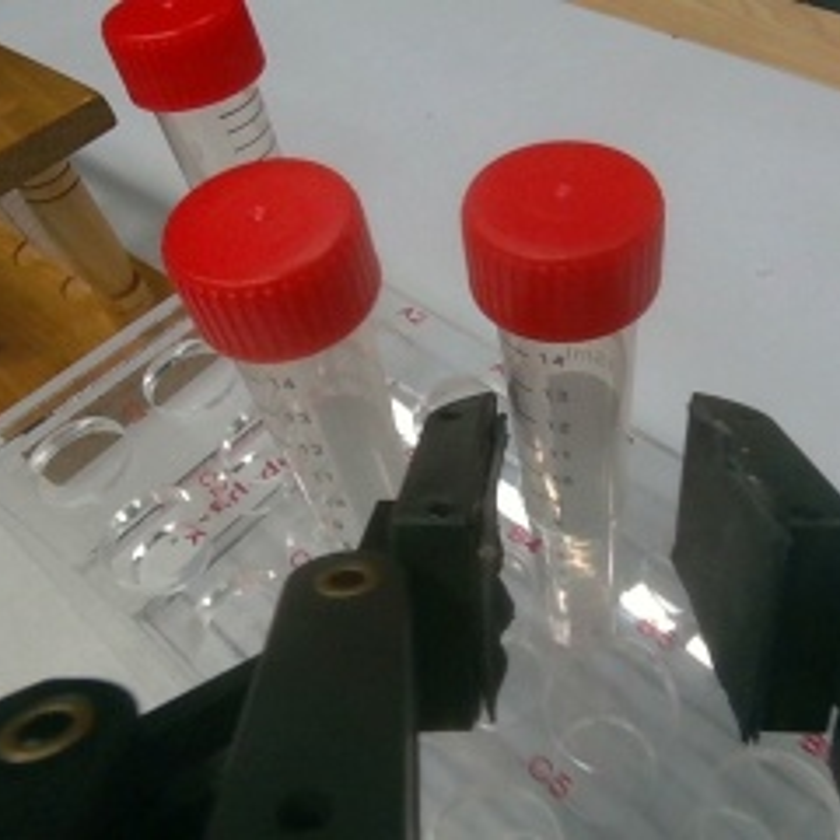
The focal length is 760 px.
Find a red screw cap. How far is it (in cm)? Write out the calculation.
Location: (180, 43)
Opposite edges: (113, 56), (264, 56)
Size in the image = 264 - 113 = 151 px
Physical size ≈ 2.0 cm
Distance = focal length × physical size / size in the image = 760 × 2.0 / 151 = 10.1 cm
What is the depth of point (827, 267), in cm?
24.5
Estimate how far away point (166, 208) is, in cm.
29.2
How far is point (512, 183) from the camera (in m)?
0.08
